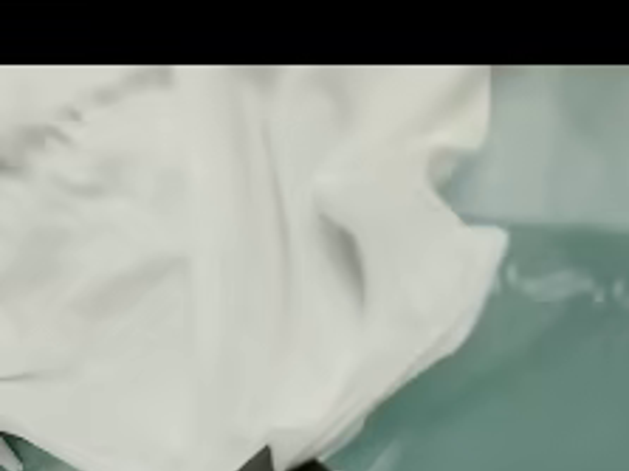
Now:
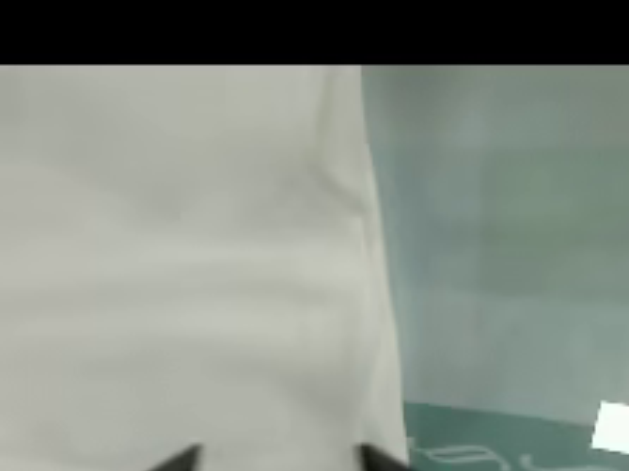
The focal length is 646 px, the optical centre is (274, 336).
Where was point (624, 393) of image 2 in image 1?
out of view
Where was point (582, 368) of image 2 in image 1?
out of view
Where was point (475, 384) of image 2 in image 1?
out of view
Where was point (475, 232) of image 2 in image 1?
out of view
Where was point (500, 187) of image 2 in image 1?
out of view
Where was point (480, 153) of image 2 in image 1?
out of view
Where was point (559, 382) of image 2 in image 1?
out of view
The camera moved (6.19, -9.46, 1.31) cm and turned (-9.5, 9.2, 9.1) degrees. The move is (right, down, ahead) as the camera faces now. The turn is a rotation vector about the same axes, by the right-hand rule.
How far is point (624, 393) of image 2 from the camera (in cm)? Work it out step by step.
Same point in image 1: out of view, so can't triangulate
Depth by eye: about 19.4 cm
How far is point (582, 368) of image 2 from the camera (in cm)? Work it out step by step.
Same point in image 1: out of view, so can't triangulate
Depth by eye: about 19.4 cm
